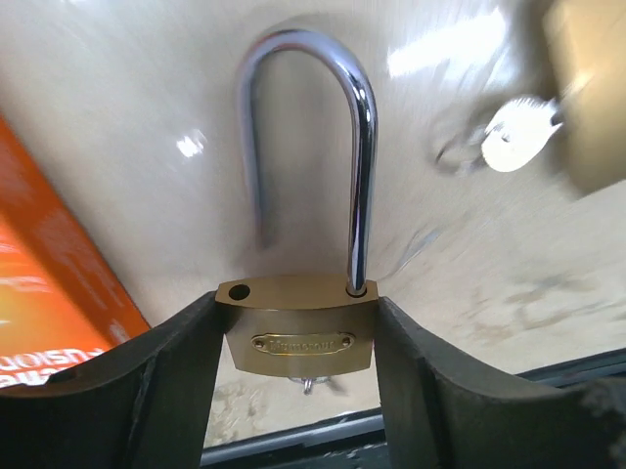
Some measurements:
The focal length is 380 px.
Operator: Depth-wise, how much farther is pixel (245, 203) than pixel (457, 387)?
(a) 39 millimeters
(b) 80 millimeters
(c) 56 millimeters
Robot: (b) 80 millimeters
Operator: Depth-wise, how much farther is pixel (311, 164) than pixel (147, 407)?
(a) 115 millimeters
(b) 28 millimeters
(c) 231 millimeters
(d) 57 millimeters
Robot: (d) 57 millimeters
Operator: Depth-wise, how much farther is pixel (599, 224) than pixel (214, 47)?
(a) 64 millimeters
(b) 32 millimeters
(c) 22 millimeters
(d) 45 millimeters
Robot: (d) 45 millimeters
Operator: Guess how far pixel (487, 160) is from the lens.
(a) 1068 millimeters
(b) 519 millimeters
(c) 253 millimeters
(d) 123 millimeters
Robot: (d) 123 millimeters
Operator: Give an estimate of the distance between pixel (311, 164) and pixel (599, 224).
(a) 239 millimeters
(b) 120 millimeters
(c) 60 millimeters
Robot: (b) 120 millimeters
